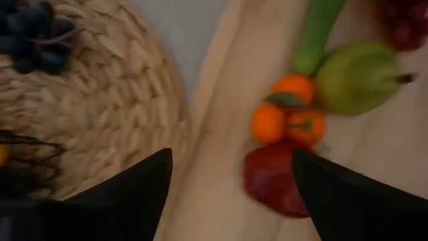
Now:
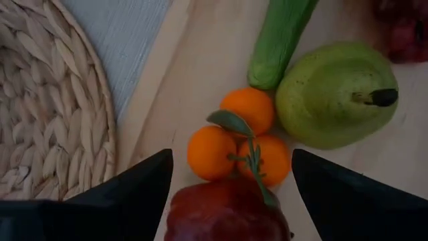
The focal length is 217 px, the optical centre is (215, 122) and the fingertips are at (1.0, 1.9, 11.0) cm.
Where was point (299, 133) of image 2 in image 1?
[336, 105]
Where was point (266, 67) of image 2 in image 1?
[309, 60]
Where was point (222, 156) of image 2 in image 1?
[279, 125]
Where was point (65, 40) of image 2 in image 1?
[140, 41]
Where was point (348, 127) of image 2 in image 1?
[374, 99]
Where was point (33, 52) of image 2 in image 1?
[115, 52]
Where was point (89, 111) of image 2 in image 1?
[166, 97]
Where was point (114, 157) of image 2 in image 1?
[188, 133]
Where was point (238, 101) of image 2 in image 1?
[290, 85]
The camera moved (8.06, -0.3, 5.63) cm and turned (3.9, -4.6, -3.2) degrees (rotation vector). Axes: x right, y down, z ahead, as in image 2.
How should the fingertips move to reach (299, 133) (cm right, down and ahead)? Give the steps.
In image 1: (336, 105)
Lens distortion: small
Corrected for the turn = (336, 105) rotated by (-3.9, 4.6, 3.2) degrees = (360, 127)
Disparity in x = 360 - 299 = 61 px
Pixels from centre = 360 - 215 = 145 px
Depth = (focal length * move right - pixels from centre * move ahead) / disparity = (217 * 8.06 - 145 * 5.63) / 61 = (1749.02 - 816.35) / 61 = 932.67 / 61 = 15.3 cm
Right of the camera = (x - centre x) * depth / focal length = (299 - 215) * 15.3 / 217 = 5.9 cm
Down from the camera = (y - centre y) * depth / focal length = (133 - 122) * 15.3 / 217 = 0.8 cm
Offset = (right, down, depth) - fingertips = (5.9, 0.8, 15.3) - (1.0, 1.9, 11.0) = (4.9, -1.1, 4.3) cm
Between the fingers? no
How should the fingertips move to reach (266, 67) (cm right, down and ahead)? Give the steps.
In image 1: (309, 60)
Lens distortion: small
Corrected for the turn = (309, 60) rotated by (-3.9, 4.6, 3.2) degrees = (332, 79)
Disparity in x = 332 - 266 = 66 px
Pixels from centre = 332 - 215 = 117 px
Depth = (focal length * move right - pixels from centre * move ahead) / disparity = (217 * 8.06 - 117 * 5.63) / 66 = (1749.02 - 658.71) / 66 = 1090.31 / 66 = 16.5 cm
Right of the camera = (x - centre x) * depth / focal length = (266 - 215) * 16.5 / 217 = 3.9 cm
Down from the camera = (y - centre y) * depth / focal length = (67 - 122) * 16.5 / 217 = -4.2 cm
Offset = (right, down, depth) - fingertips = (3.9, -4.2, 16.5) - (1.0, 1.9, 11.0) = (2.9, -6.1, 5.5) cm
Between the fingers? no
